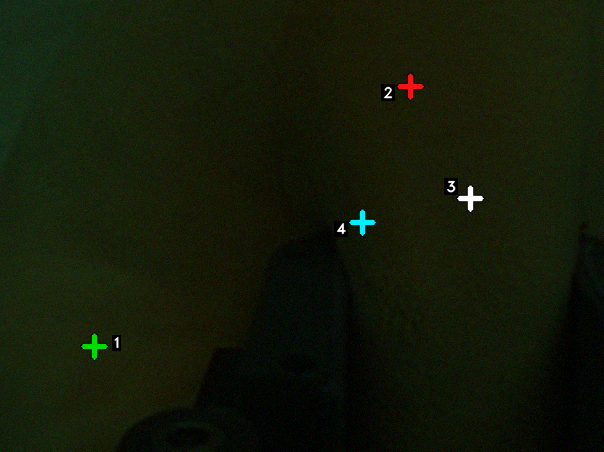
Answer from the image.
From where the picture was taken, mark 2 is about 97mm away.
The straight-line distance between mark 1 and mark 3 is 46mm.
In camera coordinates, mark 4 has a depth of 91mm.
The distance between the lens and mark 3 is 88mm.
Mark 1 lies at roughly 101mm from the camera.
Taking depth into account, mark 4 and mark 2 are 17mm apart.
